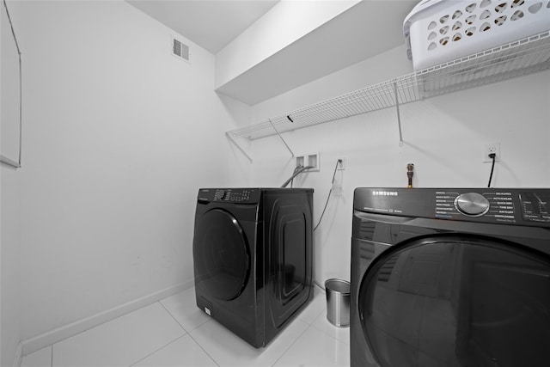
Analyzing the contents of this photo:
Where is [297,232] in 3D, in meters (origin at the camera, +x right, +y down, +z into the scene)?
(0.16, 0.34, 1.33)

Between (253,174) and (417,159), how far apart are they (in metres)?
1.54

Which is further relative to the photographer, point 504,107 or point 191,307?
point 191,307

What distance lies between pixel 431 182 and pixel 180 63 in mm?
2147

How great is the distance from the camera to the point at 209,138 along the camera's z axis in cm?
189

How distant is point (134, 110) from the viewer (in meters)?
1.43

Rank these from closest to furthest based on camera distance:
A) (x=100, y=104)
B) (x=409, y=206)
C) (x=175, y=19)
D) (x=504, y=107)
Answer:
(x=409, y=206)
(x=504, y=107)
(x=100, y=104)
(x=175, y=19)

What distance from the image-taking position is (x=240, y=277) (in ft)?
3.43

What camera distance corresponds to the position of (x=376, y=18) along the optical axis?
114cm

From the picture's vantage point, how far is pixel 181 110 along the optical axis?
1.70 meters

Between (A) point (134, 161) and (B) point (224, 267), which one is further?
(A) point (134, 161)

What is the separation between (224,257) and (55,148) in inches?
46.5

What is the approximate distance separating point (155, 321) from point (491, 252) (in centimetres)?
176

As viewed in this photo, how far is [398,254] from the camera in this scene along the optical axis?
0.65 metres

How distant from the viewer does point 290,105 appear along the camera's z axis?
6.40 feet

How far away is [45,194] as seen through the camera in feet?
3.60

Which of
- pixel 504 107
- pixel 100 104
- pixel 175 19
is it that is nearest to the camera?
pixel 504 107

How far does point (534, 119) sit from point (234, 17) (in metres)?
2.01

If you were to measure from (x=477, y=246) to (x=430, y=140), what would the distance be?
3.00ft

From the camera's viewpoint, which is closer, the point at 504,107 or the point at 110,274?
the point at 504,107

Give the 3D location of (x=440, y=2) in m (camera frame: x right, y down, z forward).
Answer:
(0.74, -0.82, 0.87)

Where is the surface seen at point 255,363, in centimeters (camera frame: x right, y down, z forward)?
(-10, 92, 98)

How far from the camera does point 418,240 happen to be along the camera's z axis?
63cm
